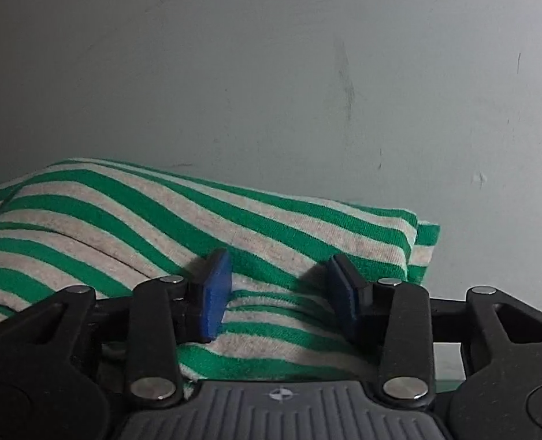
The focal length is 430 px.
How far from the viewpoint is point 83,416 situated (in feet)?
0.169

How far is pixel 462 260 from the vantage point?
0.890ft

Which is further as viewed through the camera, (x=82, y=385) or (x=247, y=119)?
(x=247, y=119)

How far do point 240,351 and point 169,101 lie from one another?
19.4cm

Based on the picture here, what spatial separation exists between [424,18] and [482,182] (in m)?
0.105

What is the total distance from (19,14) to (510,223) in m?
0.373

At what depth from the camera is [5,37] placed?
26.3cm

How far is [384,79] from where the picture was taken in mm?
222

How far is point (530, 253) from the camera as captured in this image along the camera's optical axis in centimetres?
25.6

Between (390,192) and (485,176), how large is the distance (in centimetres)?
6.0

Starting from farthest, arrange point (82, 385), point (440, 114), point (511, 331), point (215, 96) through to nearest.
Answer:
point (215, 96)
point (440, 114)
point (511, 331)
point (82, 385)

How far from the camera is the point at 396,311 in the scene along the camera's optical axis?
0.086 meters

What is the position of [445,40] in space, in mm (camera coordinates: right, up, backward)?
(93, 93, -201)

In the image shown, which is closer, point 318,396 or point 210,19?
point 318,396

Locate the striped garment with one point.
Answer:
(147, 228)

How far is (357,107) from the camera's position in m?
0.235

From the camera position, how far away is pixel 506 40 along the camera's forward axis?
192 millimetres

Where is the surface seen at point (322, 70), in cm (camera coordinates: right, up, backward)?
(2.9, 8.3, -22.8)
